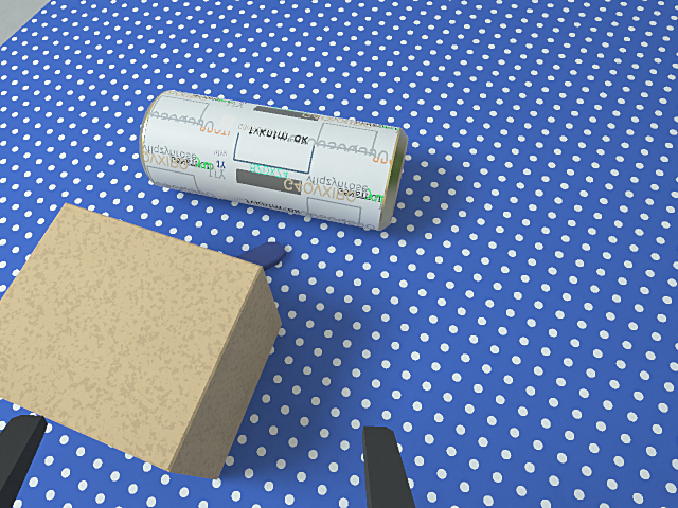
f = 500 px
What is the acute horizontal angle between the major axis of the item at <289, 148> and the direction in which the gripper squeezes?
14°.
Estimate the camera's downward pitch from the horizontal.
64°.
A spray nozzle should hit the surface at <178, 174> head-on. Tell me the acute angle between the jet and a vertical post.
73°.
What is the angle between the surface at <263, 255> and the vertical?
90°.
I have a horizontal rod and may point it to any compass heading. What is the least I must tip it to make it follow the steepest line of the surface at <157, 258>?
0°.
